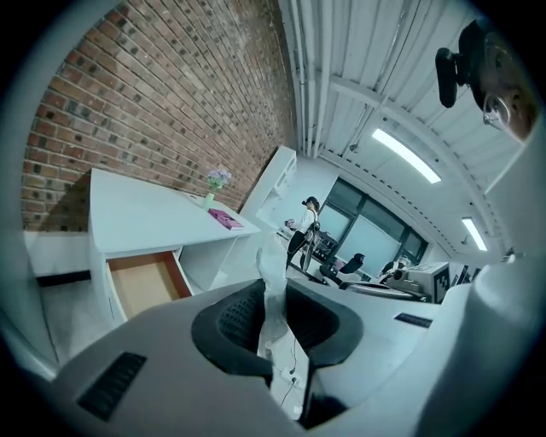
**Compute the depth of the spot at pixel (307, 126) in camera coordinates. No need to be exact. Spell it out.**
Two hundred fourteen centimetres.

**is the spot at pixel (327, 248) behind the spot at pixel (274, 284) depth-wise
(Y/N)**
Y.

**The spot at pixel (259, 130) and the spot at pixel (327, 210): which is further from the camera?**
The spot at pixel (327, 210).

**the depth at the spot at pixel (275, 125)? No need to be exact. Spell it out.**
One hundred sixty-six centimetres.

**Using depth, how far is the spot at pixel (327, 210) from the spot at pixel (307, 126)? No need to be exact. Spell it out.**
Two hundred eighteen centimetres.

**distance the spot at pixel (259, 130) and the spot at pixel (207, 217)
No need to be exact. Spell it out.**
One hundred twenty-nine centimetres.

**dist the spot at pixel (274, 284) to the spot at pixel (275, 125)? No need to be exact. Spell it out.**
Two hundred nine centimetres.

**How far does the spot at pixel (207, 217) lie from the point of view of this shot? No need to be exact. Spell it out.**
Eighty-two centimetres.

